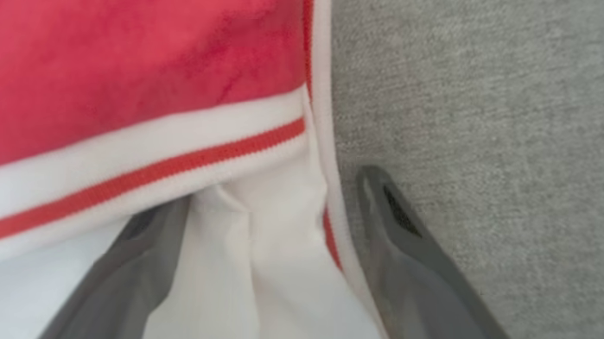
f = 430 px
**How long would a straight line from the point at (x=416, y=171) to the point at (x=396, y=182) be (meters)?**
~0.005 m

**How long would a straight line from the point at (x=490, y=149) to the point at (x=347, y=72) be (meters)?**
~0.036 m

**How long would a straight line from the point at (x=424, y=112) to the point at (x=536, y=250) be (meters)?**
~0.039 m

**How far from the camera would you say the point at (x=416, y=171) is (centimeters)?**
~9.7 cm

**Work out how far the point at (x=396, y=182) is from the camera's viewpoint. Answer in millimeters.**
~97 mm

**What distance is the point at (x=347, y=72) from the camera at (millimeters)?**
~99 mm

